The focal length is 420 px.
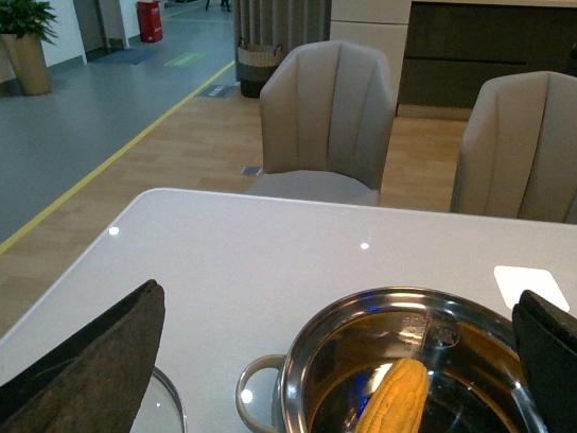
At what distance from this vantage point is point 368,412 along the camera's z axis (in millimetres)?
305

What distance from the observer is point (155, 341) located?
96 mm

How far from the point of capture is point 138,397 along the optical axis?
0.293 feet

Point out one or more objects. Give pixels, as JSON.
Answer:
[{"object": "glass lid", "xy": [169, 416]}]

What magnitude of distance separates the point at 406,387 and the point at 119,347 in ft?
0.94

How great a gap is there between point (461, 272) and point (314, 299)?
243 mm

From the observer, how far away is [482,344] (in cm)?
37.6

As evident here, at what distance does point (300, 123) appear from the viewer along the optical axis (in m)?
1.44

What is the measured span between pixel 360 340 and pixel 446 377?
0.09m

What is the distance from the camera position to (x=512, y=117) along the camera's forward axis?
3.295ft

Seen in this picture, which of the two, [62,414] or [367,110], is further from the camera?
[367,110]

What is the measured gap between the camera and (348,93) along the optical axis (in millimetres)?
1317

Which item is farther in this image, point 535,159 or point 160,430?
point 535,159

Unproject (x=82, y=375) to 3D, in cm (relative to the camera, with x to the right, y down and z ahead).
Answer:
(-3.4, 2.6, 7.0)

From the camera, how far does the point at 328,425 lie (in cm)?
38.2

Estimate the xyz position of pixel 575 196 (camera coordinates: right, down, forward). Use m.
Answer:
(0.734, -0.050, 1.055)

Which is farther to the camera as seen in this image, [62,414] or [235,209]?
[235,209]

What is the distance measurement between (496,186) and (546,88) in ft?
0.85
